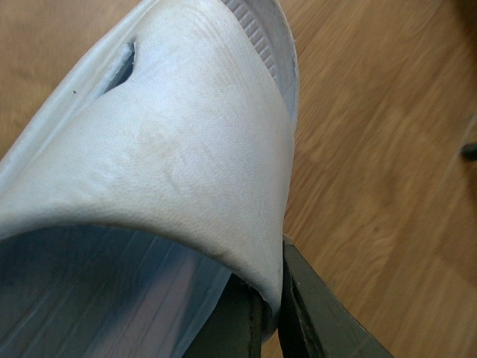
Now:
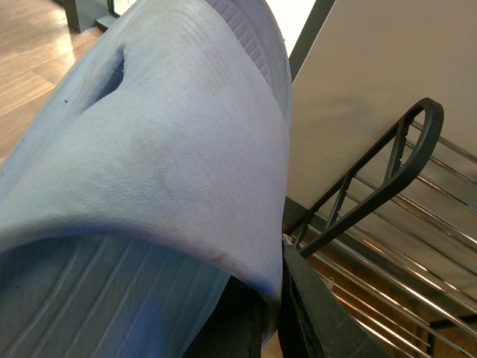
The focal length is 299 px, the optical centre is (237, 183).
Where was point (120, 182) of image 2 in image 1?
moved
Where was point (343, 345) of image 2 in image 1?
on the gripper
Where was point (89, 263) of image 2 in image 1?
moved
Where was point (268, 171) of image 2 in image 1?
moved
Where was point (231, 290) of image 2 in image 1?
on the gripper
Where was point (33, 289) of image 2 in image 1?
moved
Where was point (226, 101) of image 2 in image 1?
moved
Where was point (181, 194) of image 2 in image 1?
moved
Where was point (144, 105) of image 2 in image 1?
moved
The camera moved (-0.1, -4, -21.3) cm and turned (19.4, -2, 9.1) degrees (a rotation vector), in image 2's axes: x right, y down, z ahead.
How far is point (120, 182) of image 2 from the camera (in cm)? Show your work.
Match in image 1: it moved, so can't triangulate
Depth by eye ≈ 5.7 cm
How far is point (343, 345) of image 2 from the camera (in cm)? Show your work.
Match in image 1: it moves with the camera, so can't triangulate
Depth by eye ≈ 5.8 cm
